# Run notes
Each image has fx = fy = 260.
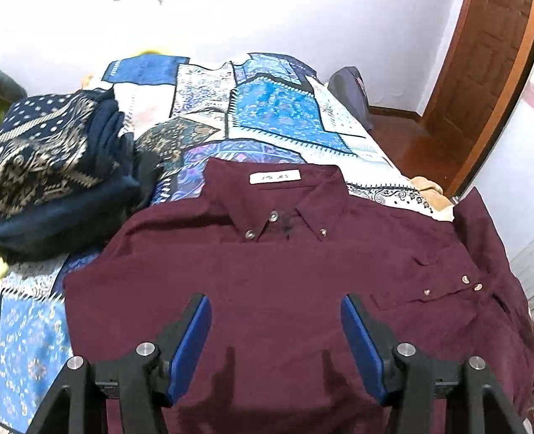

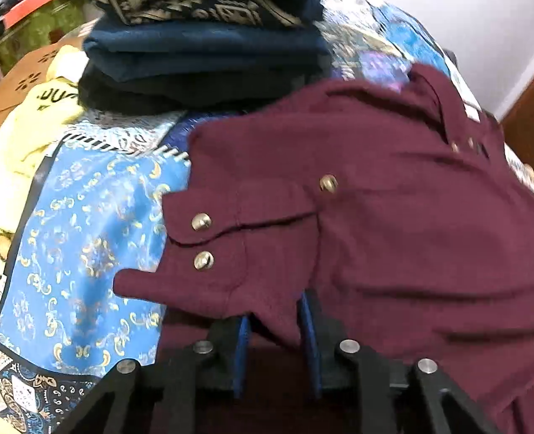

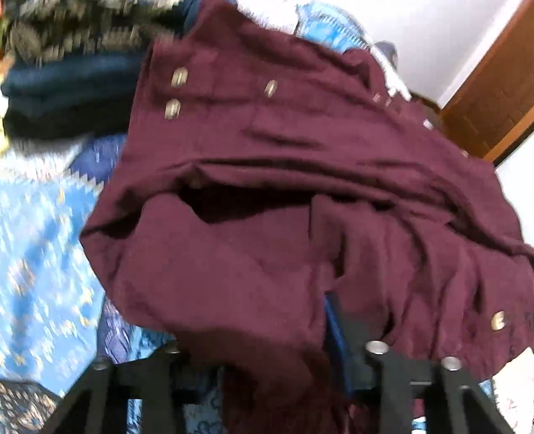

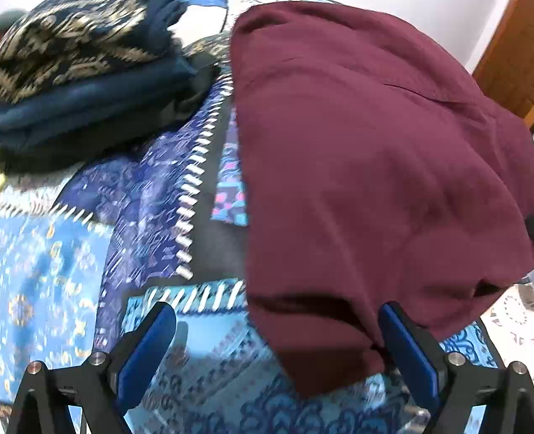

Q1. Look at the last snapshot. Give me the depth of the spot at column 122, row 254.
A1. Around 17.6 centimetres.

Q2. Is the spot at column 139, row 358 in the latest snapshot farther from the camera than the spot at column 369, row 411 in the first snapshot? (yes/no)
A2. No.

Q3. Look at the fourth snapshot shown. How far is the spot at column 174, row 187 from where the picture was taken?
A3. Around 18.0 centimetres.

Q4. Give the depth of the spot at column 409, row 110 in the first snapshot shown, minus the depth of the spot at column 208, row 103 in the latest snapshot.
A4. 162.1 centimetres.

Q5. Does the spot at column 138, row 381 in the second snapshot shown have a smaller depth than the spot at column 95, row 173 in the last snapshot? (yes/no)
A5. Yes.

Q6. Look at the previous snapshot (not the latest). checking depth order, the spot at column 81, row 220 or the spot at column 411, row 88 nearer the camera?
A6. The spot at column 81, row 220.

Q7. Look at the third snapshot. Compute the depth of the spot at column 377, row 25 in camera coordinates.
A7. Around 117.3 centimetres.

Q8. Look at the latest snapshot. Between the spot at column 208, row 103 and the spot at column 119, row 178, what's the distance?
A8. Around 11.6 centimetres.

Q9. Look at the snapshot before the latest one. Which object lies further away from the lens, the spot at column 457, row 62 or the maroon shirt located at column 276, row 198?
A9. The spot at column 457, row 62.

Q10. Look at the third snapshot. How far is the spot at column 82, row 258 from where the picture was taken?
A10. Around 17.0 centimetres.

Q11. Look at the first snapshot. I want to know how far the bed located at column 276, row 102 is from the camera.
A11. Around 55.5 centimetres.

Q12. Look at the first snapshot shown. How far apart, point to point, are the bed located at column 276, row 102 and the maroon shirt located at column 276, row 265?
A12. Around 43.5 centimetres.

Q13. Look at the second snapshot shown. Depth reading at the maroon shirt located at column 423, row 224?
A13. Around 15.2 centimetres.

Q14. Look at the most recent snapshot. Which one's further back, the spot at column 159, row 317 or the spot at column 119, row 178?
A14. The spot at column 119, row 178.

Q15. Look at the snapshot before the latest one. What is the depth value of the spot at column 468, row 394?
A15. Around 4.2 centimetres.

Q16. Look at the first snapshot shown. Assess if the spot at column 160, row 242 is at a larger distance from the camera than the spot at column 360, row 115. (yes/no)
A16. No.

